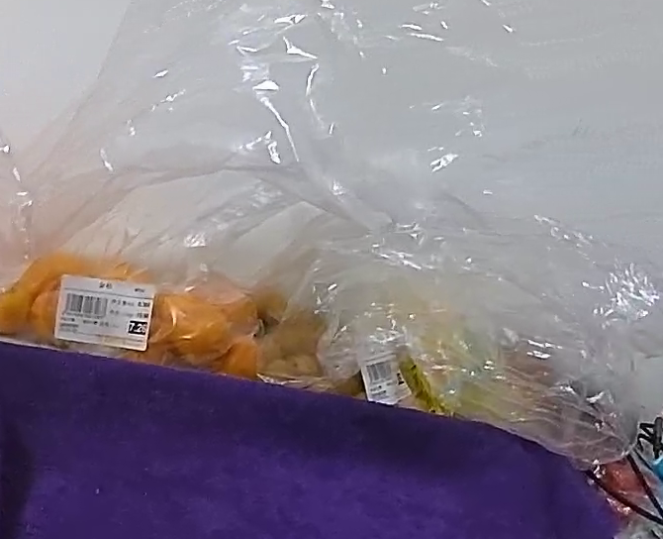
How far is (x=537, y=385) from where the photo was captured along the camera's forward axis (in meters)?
0.34

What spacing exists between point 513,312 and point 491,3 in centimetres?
27.0

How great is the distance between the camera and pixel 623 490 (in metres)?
0.37

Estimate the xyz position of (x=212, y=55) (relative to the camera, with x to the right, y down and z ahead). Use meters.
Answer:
(-0.039, -0.079, 0.208)

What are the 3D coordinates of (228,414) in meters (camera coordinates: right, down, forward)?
(-0.049, 0.068, 0.278)

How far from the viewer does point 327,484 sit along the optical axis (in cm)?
28.6

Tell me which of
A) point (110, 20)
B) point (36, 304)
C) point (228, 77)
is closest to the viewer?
point (228, 77)

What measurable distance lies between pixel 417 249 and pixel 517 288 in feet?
0.18

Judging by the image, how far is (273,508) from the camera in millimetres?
253

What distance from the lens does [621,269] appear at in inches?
9.72

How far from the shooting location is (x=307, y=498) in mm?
269

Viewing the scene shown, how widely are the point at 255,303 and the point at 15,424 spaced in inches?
6.31

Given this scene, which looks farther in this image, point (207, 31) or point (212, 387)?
point (212, 387)

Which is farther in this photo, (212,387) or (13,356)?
(212,387)

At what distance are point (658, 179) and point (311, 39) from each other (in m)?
0.48

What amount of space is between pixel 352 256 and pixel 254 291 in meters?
0.06

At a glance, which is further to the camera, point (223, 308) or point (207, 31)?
point (223, 308)

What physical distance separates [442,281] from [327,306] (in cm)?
6.4

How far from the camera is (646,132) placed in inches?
20.60

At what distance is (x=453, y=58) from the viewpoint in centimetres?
31.6

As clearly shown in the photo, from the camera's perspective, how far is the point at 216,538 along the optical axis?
22.3 centimetres

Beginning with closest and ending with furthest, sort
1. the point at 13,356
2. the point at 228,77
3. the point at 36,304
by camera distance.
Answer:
the point at 228,77 → the point at 13,356 → the point at 36,304

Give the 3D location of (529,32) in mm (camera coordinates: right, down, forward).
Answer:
(163, -205, 461)
